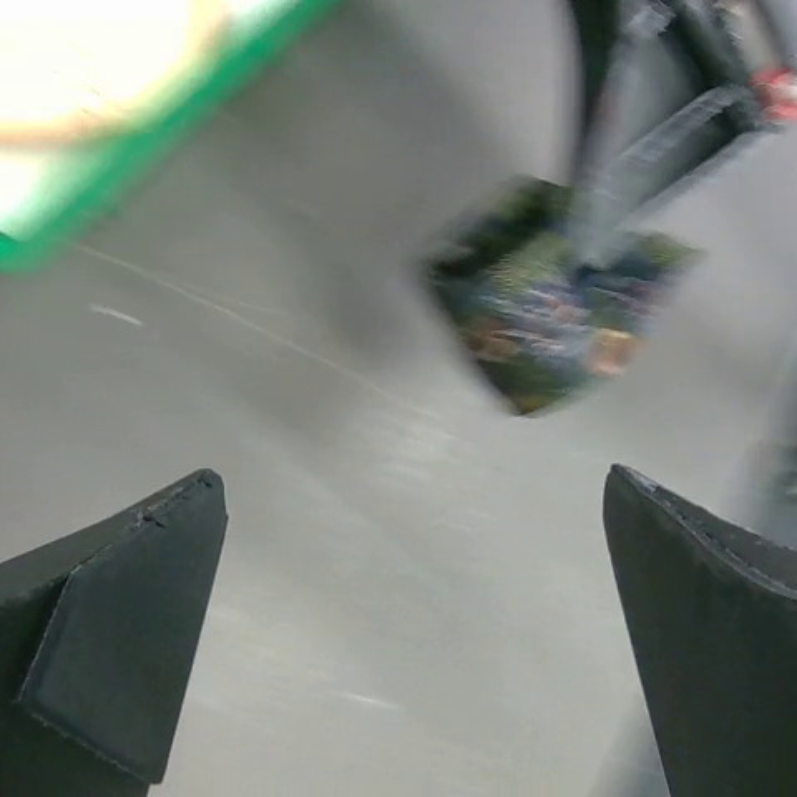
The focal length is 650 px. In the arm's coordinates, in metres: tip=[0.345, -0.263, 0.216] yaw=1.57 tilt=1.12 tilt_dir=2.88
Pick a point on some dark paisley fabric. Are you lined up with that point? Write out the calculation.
Dark paisley fabric: pixel (548, 327)
Going straight down, the gripper lands at: (229, 502)
Offset right in the image ≈ 0.087 m
Offset up in the image ≈ 0.063 m
Image right, in the arm's axes = (cos(yaw), sin(yaw)) = (cos(1.57), sin(1.57)) = (0.001, 1.000)
Image up, in the arm's axes = (-sin(yaw), cos(yaw)) = (-1.000, 0.001)
Move = offset right × image right + offset up × image up = 0.087 × (0.001, 1.000) + 0.063 × (-1.000, 0.001) = (-0.063, 0.087) m
Goal = tip + move = (0.345, -0.263) + (-0.063, 0.087) = (0.282, -0.176) m
Distance to move = √((-0.063)² + 0.087²) = 0.107 m
Lined up (within 0.02 m)? 0.107 ≥ 0.02, so no
